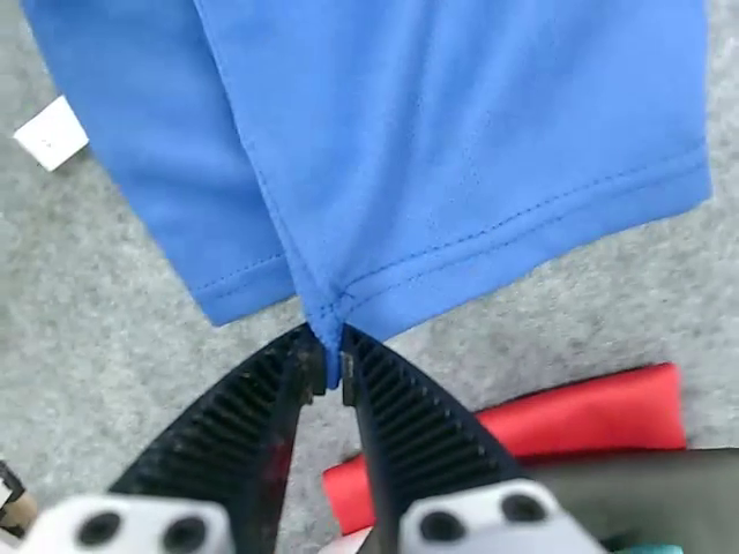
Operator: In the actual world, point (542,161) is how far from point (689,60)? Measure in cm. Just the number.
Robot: 4.7
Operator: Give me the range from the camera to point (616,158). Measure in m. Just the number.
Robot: 0.155
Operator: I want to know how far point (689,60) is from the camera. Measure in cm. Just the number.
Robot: 14.5
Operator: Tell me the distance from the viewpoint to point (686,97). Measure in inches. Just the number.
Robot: 5.8
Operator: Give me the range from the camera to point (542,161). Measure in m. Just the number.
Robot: 0.155
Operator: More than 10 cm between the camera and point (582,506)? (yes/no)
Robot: yes
